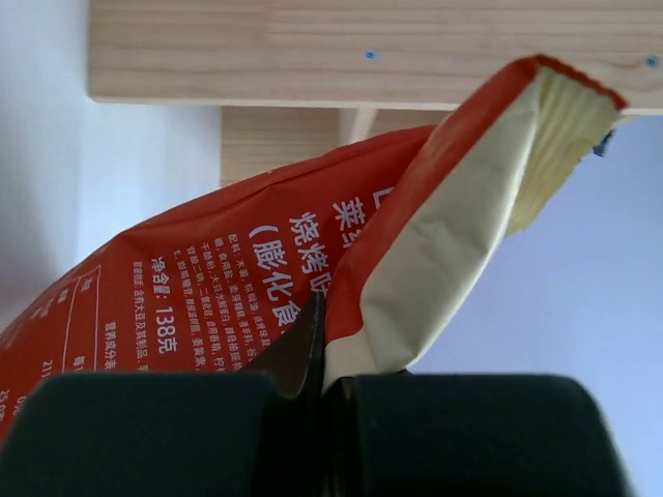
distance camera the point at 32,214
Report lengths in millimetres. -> 241
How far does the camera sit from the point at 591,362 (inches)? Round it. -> 33
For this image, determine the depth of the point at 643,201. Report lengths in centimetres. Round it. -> 87
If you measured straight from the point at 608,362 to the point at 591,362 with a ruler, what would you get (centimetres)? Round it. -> 4
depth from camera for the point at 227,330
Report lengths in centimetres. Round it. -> 15
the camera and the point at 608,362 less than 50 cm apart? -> no
